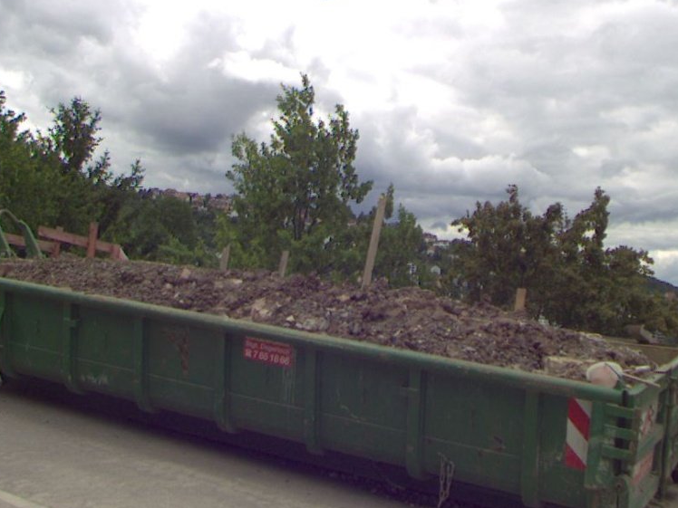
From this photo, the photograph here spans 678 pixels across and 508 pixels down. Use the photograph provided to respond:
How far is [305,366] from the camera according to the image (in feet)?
19.5

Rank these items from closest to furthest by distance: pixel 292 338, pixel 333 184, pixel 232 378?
pixel 292 338, pixel 232 378, pixel 333 184

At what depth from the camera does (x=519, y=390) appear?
5119 mm

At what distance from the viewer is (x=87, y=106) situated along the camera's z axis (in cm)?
3431

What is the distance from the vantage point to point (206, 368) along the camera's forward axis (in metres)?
6.37

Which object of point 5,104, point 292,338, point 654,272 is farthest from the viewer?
point 5,104

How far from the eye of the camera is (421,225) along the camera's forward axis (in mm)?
20082

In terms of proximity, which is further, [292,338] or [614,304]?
[614,304]

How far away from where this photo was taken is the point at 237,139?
20.5 metres

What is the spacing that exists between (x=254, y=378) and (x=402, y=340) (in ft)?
3.74

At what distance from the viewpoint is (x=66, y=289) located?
23.8ft

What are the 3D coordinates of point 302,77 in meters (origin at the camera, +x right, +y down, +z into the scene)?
(-0.86, -3.99, 20.95)

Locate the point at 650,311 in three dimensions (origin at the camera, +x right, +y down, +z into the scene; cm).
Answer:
(576, 102, 1656)

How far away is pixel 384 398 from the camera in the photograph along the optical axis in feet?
18.5

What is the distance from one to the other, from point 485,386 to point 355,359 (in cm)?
86

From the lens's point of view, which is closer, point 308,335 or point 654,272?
point 308,335

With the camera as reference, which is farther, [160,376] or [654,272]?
[654,272]

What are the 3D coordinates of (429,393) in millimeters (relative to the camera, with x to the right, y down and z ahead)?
(556, 824, 5500)

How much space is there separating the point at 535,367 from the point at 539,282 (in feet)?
38.7

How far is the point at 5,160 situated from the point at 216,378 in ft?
71.1

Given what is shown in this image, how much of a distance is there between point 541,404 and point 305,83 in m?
16.7

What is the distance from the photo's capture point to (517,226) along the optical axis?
16375mm

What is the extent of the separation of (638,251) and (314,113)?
8.36 metres
